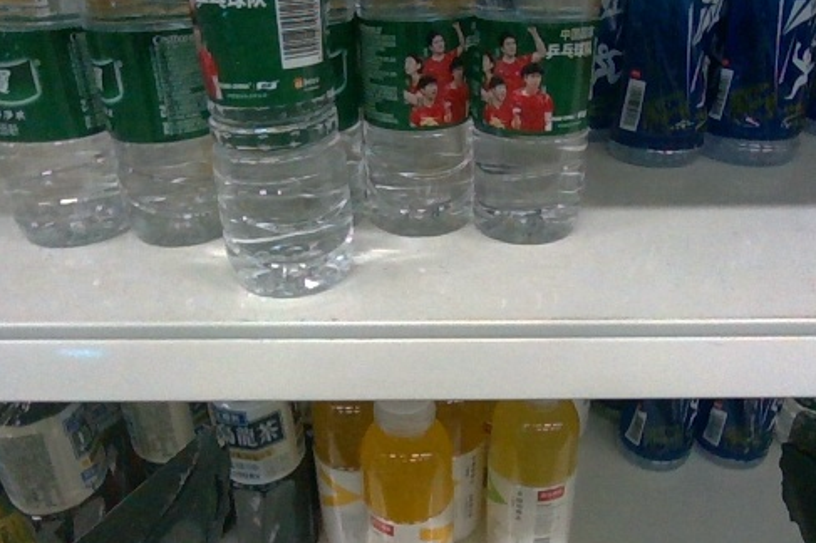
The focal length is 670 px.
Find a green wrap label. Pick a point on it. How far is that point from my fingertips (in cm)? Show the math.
Where the fingertips would meet: pixel (498, 444), depth ≈ 10.1 cm
Green wrap label: pixel (27, 76), depth ≈ 32.6 cm
Ahead = object depth − fingertip depth = 32.6 − 10.1 = 22.5 cm
Right of the fingertips ≈ -21.0 cm
Down from the fingertips ≈ -12.9 cm
Distance = √(ahead² + right² + down²) = √(22.5² + (-21.0)² + (-12.9)²) = 33.4 cm
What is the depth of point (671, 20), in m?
0.443
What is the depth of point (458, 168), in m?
0.368
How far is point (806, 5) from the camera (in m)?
0.434
